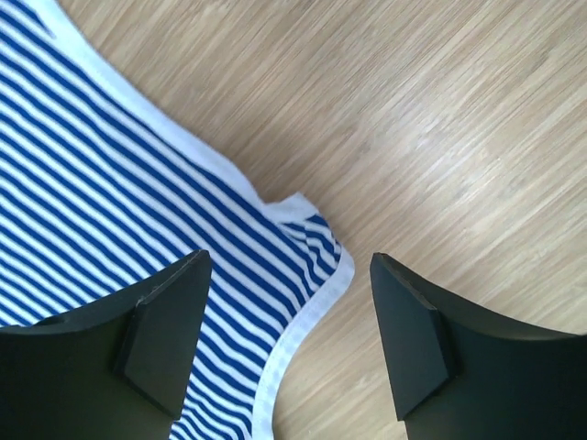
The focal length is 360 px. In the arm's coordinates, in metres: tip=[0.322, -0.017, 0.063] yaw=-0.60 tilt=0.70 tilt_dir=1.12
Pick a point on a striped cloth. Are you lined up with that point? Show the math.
Striped cloth: pixel (113, 192)
Going straight down, the gripper lands at: (301, 236)
Error right in the picture ≈ -0.108 m
Error up in the picture ≈ 0.022 m
Picture right, in the arm's axes = (cos(yaw), sin(yaw)) = (cos(-0.60), sin(-0.60)) = (0.825, -0.565)
Picture up, in the arm's axes = (-sin(yaw), cos(yaw)) = (0.565, 0.825)
Move = error right × picture right + error up × picture up = -0.108 × (0.825, -0.565) + 0.022 × (0.565, 0.825) = (-0.077, 0.079) m
New position = tip + move = (0.322, -0.017) + (-0.077, 0.079) = (0.245, 0.062) m
Length of the move = √((-0.077)² + 0.079²) = 0.110 m
Lined up (within 0.02 m)? 0.110 ≥ 0.02, so no
